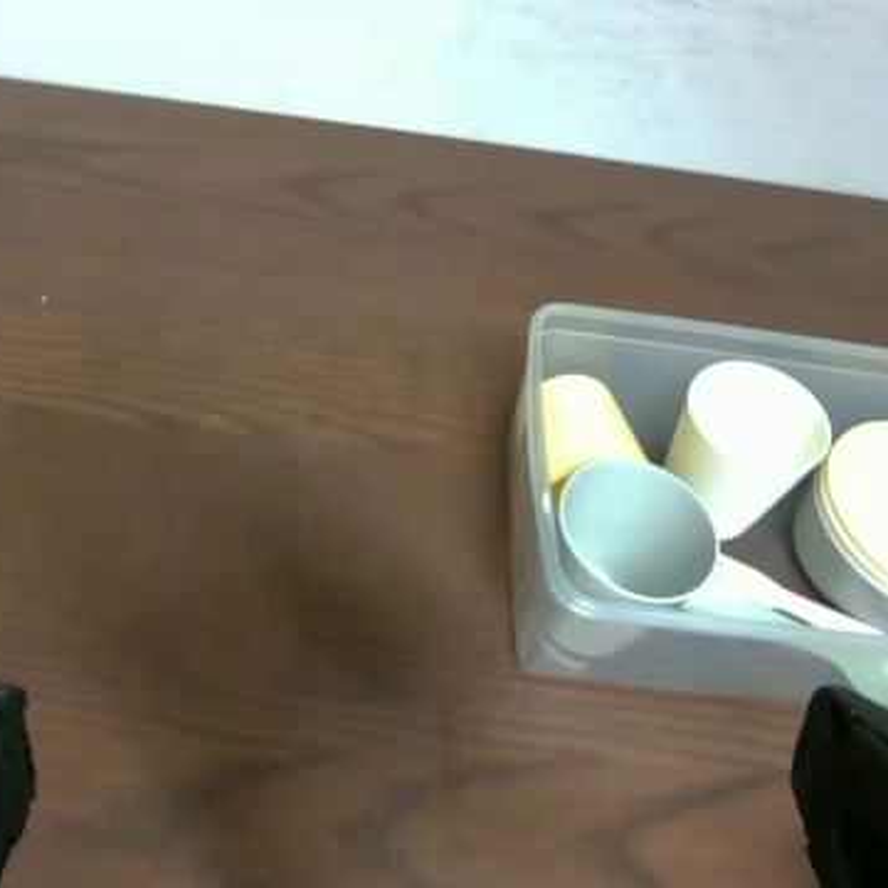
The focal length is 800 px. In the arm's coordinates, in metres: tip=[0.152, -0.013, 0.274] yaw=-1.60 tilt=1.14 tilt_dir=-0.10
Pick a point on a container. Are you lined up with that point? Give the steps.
Container: pixel (652, 654)
Spot straight below the gripper: below the image
Offset right in the image ≈ 0.150 m
Offset up in the image ≈ 0.119 m
Image right, in the arm's axes = (cos(yaw), sin(yaw)) = (cos(-1.60), sin(-1.60)) = (-0.029, -1.000)
Image up, in the arm's axes = (-sin(yaw), cos(yaw)) = (1.000, -0.029)
Move = offset right * image right + offset up * image up = 0.150 * (-0.029, -1.000) + 0.119 * (1.000, -0.029) = (0.115, -0.153) m
New position = tip + move = (0.152, -0.013) + (0.115, -0.153) = (0.267, -0.166) m
Distance to move = sqrt(0.115^2 + (-0.153)^2) = 0.191 m
Lined up (within 0.02 m)? 0.191 >= 0.02, so no
